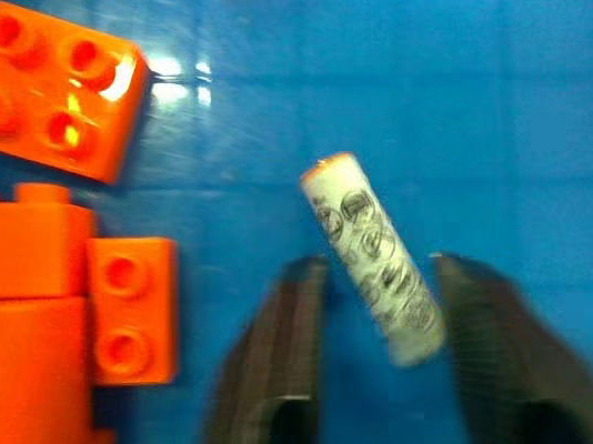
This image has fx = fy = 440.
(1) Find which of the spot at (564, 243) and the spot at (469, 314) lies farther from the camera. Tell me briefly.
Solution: The spot at (564, 243), it's more distant.
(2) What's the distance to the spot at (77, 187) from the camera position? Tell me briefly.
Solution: Approximately 0.109 meters.
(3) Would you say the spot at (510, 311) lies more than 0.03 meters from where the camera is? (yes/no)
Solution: yes
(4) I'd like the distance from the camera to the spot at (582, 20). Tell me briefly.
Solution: The camera is 0.123 meters from the spot at (582, 20).
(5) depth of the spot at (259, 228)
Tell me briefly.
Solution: That's 0.112 meters.
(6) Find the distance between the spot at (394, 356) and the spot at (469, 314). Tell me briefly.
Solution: Roughly 0.027 meters.
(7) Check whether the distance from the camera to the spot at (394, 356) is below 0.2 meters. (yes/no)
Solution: yes
